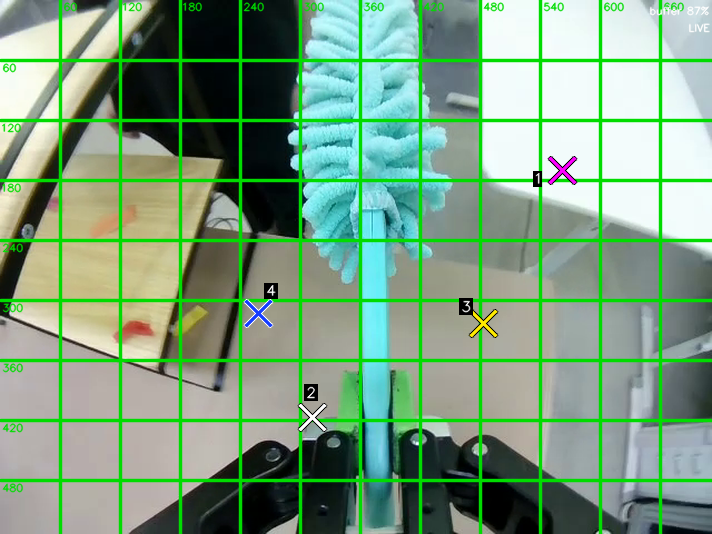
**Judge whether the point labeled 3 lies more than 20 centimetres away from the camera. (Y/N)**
Y.

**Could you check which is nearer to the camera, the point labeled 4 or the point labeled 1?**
The point labeled 4.

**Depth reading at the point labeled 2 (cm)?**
The point labeled 2 sits about 43.3 centimetres away.

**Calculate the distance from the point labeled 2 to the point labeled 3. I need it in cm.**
Around 23.3 centimetres.

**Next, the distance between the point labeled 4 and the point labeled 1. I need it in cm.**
Around 49.6 centimetres.

